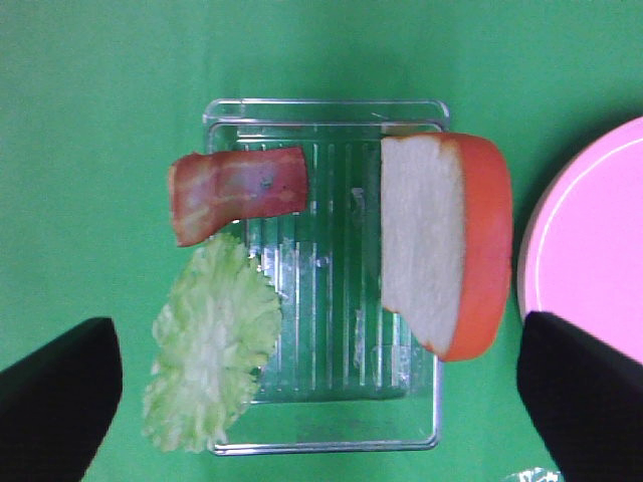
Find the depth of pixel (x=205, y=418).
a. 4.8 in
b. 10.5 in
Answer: b
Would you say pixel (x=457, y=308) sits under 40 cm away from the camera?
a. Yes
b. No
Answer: a
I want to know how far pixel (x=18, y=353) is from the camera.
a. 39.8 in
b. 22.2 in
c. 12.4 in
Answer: c
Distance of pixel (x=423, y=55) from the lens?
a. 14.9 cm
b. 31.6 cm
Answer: b
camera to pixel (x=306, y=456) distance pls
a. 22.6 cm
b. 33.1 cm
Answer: b
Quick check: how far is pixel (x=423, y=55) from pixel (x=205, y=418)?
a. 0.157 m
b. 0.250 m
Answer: b
